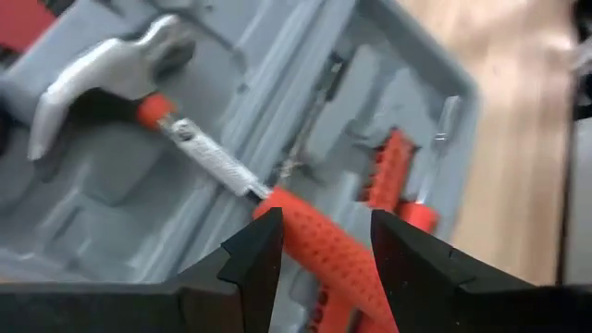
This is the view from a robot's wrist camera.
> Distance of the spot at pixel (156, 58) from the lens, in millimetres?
110
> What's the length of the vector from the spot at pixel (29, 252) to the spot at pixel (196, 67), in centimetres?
9.1
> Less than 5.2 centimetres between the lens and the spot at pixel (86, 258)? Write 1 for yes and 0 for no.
0
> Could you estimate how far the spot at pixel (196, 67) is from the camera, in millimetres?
132
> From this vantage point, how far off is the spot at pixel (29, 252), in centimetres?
9.7
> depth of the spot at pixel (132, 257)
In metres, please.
0.110
